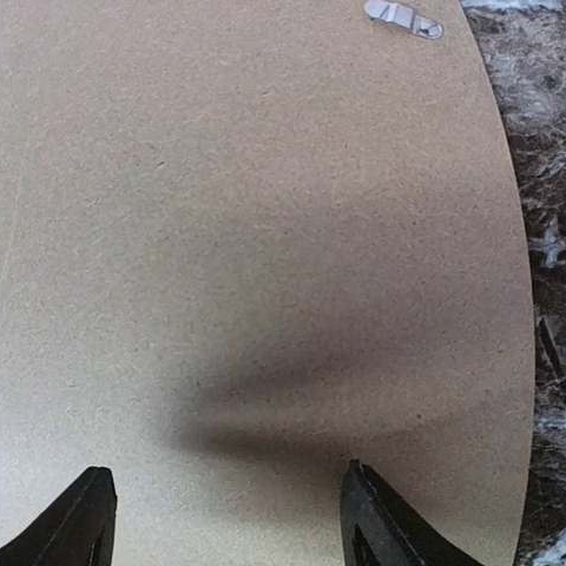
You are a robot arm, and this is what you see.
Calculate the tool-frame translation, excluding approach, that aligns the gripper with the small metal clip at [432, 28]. 6.1 centimeters right, then 11.5 centimeters up
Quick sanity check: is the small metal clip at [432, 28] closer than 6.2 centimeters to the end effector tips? no
